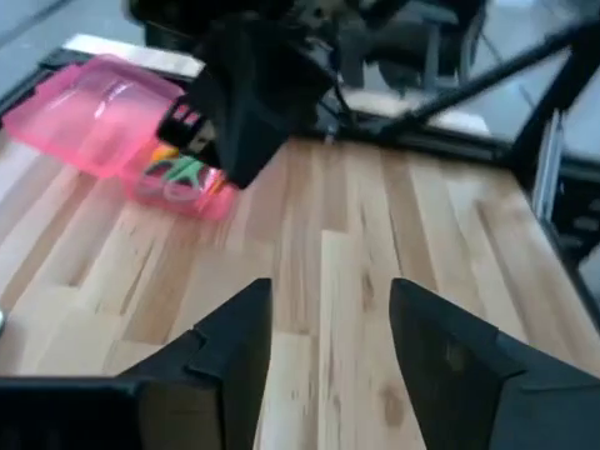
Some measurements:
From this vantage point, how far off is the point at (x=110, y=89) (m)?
Approximately 0.555 meters.
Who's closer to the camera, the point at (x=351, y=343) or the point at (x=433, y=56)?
The point at (x=351, y=343).
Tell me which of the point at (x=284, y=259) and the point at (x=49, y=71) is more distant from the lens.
The point at (x=49, y=71).
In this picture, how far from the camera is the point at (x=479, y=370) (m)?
Approximately 0.063 meters.
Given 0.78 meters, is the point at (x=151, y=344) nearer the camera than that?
Yep.
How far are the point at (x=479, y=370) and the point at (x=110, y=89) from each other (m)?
Approximately 0.607 meters.
